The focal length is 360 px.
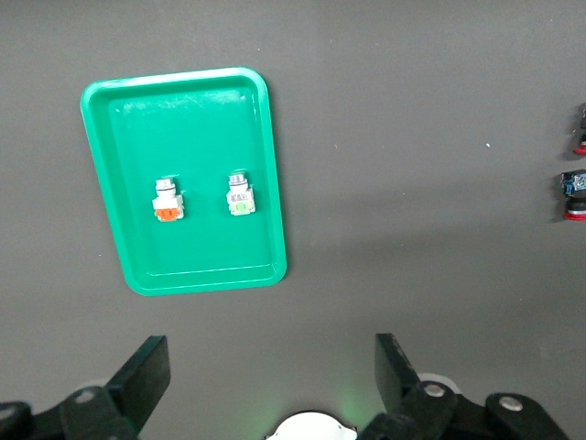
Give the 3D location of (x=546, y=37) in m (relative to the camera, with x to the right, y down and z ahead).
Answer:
(0.353, -0.264, 0.497)

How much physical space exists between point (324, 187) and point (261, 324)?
26.8cm

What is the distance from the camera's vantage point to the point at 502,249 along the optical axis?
59.3cm

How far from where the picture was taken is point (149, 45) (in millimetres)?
497

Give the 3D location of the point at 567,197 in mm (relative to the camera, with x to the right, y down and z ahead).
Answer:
(436, -42, 565)

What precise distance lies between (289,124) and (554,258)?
0.499m

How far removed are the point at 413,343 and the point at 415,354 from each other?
24mm

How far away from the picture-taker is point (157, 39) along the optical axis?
49.5cm

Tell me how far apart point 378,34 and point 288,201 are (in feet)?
0.893

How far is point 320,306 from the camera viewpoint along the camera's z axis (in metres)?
0.622

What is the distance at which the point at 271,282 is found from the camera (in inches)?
22.74

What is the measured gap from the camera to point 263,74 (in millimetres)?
510

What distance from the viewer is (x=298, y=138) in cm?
53.7

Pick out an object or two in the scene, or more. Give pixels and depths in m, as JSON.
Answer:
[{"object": "green tray", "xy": [201, 248], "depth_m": 0.589}]

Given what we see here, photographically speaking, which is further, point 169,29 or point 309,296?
point 309,296

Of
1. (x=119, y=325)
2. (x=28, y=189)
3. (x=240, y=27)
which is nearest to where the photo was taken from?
(x=240, y=27)

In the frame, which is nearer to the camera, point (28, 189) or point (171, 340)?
point (28, 189)

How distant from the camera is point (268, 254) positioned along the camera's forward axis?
23.31 inches
